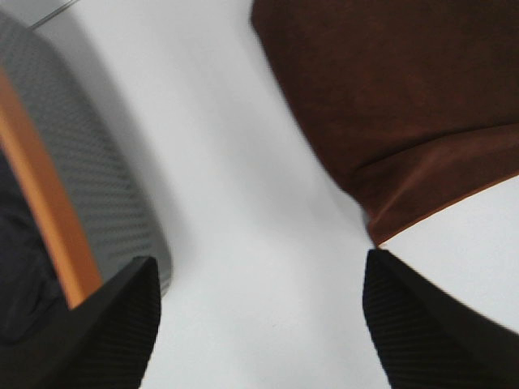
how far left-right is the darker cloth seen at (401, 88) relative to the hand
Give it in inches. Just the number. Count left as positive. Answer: -5.8
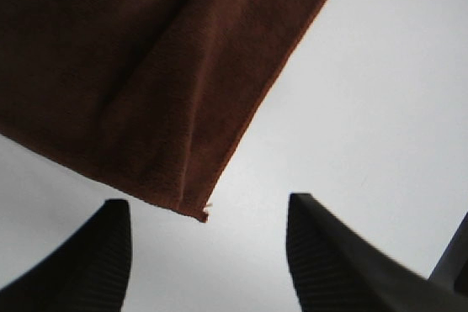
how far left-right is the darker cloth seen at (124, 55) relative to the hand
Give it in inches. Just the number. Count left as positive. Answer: 1.3
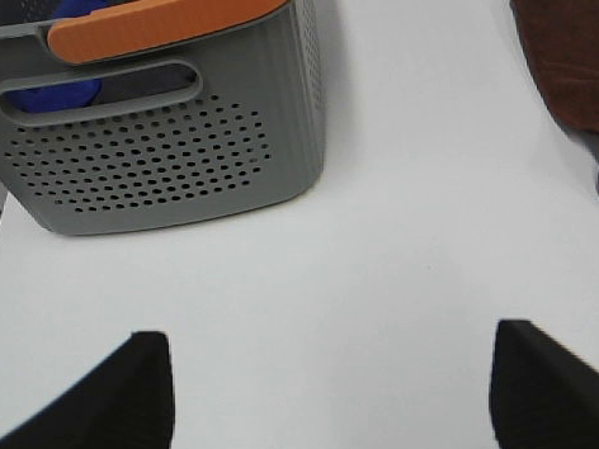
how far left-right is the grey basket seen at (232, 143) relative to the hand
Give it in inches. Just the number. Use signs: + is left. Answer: 2.3
